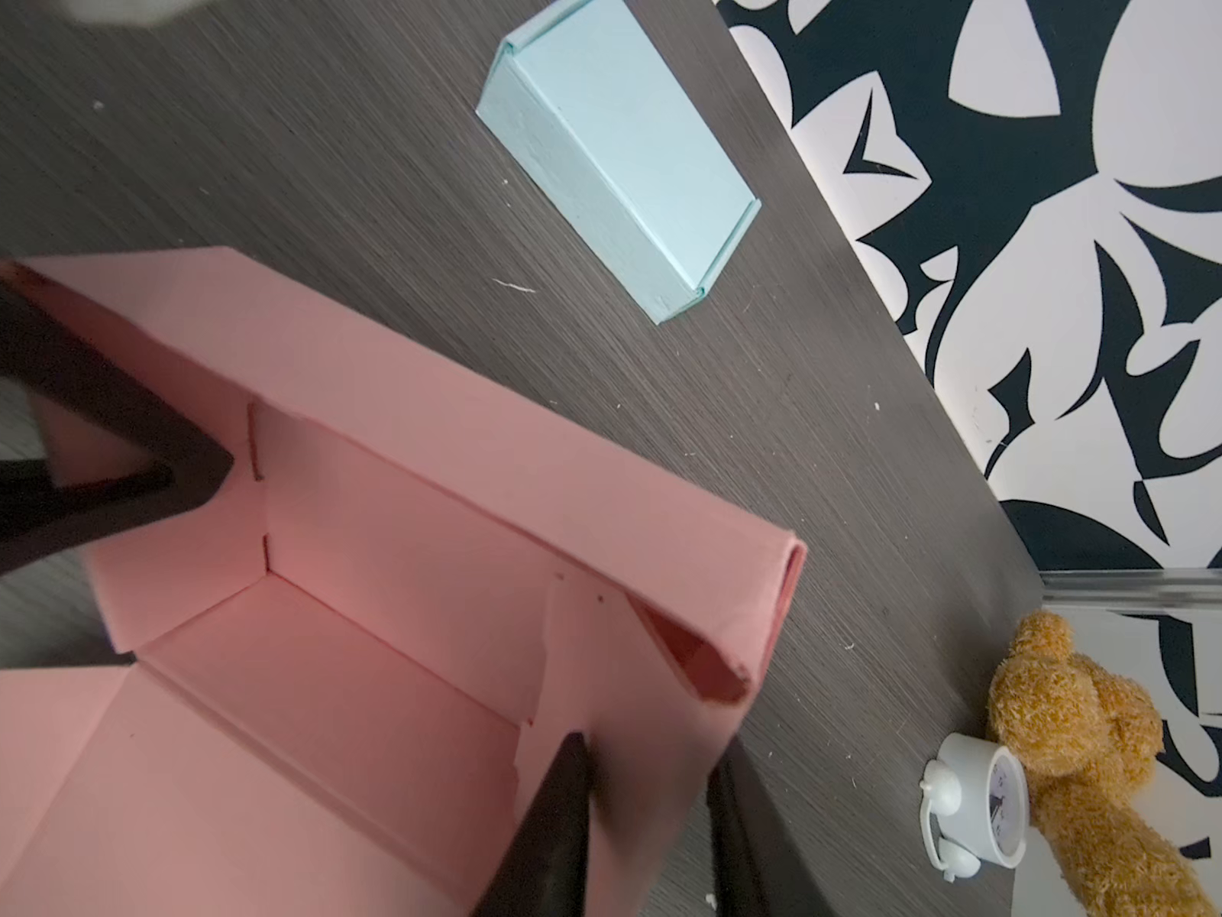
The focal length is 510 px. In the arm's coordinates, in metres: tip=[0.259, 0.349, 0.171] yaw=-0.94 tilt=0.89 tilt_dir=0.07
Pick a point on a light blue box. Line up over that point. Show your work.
Light blue box: pixel (586, 106)
Spot straight below the gripper: (441, 670)
Gap right in the image ≈ 0.037 m
Gap up in the image ≈ 0.265 m
Image right, in the arm's axes = (cos(yaw), sin(yaw)) = (cos(-0.94), sin(-0.94)) = (0.590, -0.808)
Image up, in the arm's axes = (-sin(yaw), cos(yaw)) = (0.808, 0.590)
Move = gap right × image right + gap up × image up = 0.037 × (0.590, -0.808) + 0.265 × (0.808, 0.590) = (0.236, 0.126) m
Target = tip + move = (0.259, 0.349) + (0.236, 0.126) = (0.495, 0.475) m
Distance to move = √(0.236² + 0.126²) = 0.268 m
Lined up already (within 0.02 m)? 0.268 ≥ 0.02, so no
